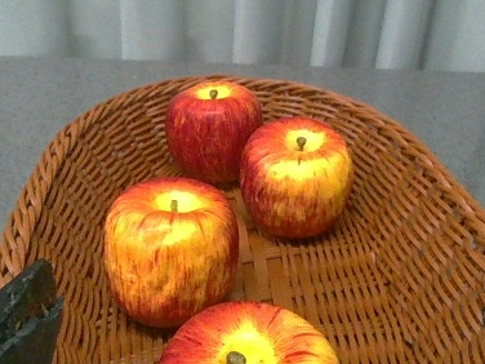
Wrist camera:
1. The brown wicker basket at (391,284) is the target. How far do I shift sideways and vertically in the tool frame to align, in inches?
It's 3.6 inches to the right and 5.6 inches down.
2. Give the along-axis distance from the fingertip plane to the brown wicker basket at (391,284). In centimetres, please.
Roughly 14.1 centimetres.
